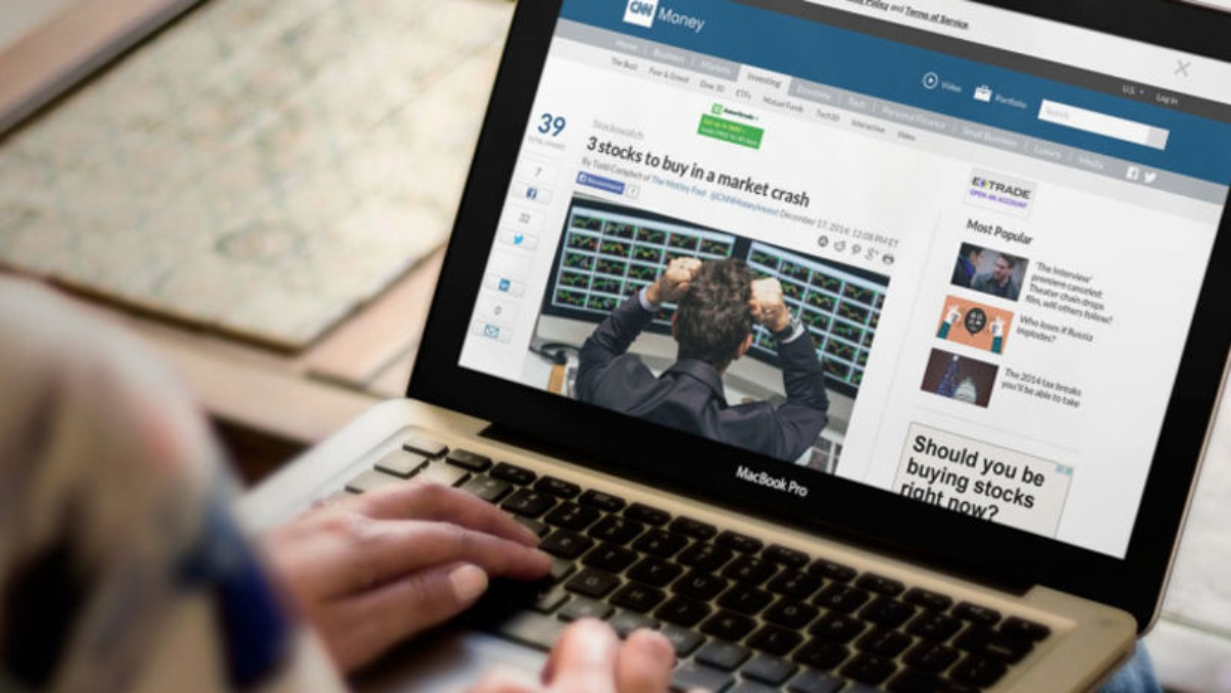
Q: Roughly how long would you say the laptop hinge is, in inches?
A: Approx. 9.4 inches
